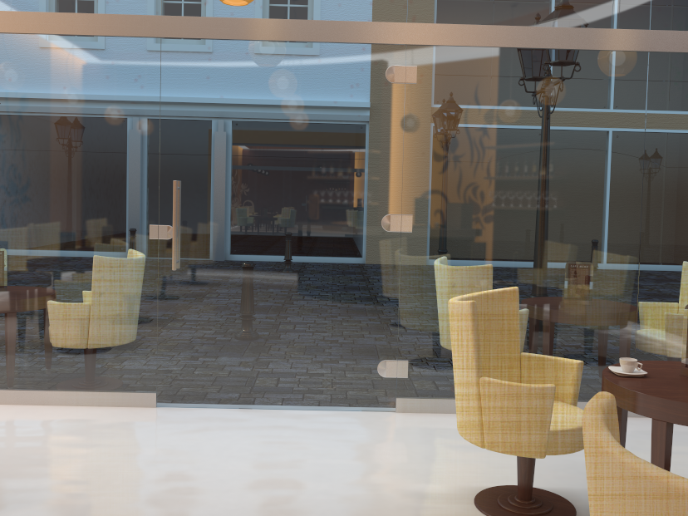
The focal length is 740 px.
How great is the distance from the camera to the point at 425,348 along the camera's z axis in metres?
5.07

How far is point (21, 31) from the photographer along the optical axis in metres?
4.85

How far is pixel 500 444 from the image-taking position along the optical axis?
10.8 ft

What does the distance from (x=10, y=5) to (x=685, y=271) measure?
4.89m

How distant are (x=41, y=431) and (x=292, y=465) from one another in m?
1.62

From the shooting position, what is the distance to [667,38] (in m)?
4.91

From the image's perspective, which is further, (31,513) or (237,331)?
(237,331)

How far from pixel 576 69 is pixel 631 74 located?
1.25ft

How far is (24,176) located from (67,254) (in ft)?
1.95

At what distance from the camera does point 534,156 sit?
16.3 ft

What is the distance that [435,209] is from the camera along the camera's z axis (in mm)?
4994

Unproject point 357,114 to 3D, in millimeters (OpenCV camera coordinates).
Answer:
(92, -968, 4932)

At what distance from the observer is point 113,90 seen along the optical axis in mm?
4897

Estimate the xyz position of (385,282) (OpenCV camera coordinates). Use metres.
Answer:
(0.29, 0.16, 5.03)

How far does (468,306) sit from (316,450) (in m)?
1.52

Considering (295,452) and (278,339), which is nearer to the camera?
(295,452)

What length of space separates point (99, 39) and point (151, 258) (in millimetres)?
1495

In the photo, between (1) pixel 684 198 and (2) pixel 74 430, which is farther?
(1) pixel 684 198

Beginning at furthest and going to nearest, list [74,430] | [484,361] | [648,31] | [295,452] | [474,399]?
[648,31] → [74,430] → [295,452] → [484,361] → [474,399]

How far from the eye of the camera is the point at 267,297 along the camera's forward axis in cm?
503

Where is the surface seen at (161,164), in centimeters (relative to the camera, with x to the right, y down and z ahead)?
(-123, -63, 494)

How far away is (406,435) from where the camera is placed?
15.1 ft

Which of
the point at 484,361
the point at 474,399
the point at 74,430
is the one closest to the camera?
the point at 474,399
